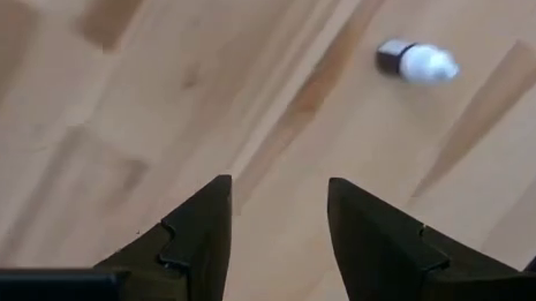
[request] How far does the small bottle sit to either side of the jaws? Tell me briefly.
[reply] Estimate: 2.5 inches to the right.
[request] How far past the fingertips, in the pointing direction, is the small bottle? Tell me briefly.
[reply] Something like 2.8 inches.
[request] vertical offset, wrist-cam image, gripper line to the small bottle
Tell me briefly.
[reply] Target offset 1.1 inches up.
